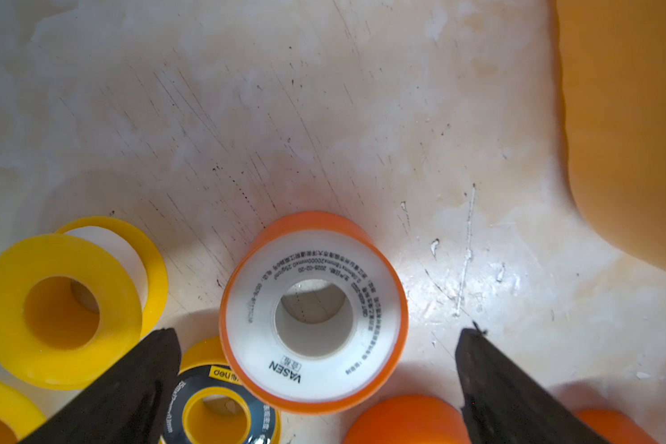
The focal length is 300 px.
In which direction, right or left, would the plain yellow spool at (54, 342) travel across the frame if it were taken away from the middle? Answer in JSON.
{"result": "left"}

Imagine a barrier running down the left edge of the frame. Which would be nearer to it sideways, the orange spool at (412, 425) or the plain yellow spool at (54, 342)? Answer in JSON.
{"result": "the plain yellow spool"}

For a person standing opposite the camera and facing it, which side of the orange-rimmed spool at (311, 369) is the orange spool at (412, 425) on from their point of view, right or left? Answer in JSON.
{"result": "left"}

